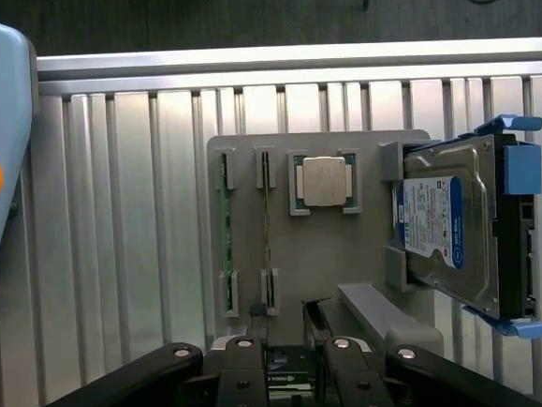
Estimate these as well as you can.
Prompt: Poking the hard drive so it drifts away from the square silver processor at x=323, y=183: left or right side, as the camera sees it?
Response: Left

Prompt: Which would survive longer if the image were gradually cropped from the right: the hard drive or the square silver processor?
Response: The square silver processor

